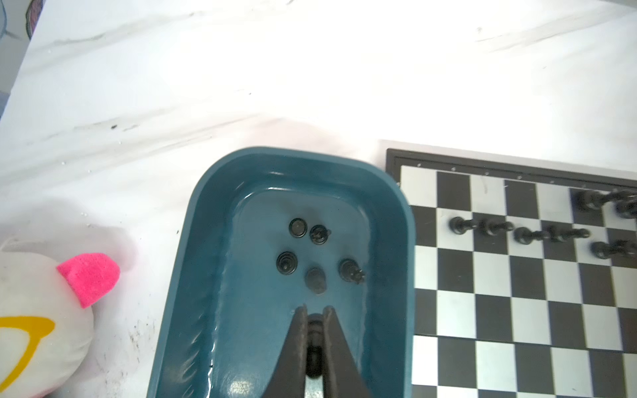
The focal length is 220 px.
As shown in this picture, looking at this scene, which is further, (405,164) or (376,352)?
(405,164)

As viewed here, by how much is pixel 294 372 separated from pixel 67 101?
12.98 inches

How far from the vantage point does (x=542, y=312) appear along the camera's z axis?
0.207 meters

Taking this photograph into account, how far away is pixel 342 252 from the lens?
217mm

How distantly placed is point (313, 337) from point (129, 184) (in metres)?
0.236

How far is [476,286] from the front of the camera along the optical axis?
20.7cm

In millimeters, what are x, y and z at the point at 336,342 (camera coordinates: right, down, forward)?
(7, 45, 72)

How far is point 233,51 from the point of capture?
254 millimetres

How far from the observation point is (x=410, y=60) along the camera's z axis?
26.9 centimetres

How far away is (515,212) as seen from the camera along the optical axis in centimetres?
22.2

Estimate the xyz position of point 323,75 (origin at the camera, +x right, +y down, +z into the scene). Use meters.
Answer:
(0.009, -0.127, 0.257)

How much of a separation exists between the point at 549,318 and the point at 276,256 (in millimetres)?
259

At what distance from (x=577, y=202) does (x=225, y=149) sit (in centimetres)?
36.6

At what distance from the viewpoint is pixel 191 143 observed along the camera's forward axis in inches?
9.12

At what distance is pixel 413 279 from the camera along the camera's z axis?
15.9cm

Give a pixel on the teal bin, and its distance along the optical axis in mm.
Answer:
[206,241], 179 mm

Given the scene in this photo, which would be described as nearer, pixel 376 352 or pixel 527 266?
pixel 376 352

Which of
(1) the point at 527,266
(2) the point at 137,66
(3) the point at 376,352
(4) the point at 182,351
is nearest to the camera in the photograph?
(4) the point at 182,351
